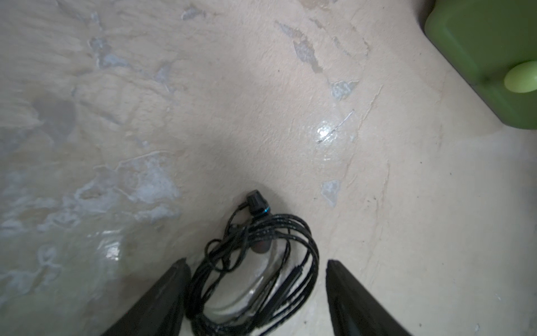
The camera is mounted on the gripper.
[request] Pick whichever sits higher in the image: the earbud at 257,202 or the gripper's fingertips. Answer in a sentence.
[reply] In the image, the earbud at 257,202 appears higher than the gripper's fingertips.
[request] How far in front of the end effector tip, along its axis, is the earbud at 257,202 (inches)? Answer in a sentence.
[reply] The approach-axis offset between the TCP and the earbud at 257,202 is 0.7 in.
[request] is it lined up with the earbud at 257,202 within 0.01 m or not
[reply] nope
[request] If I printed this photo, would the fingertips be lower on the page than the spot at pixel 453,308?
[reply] Nope.
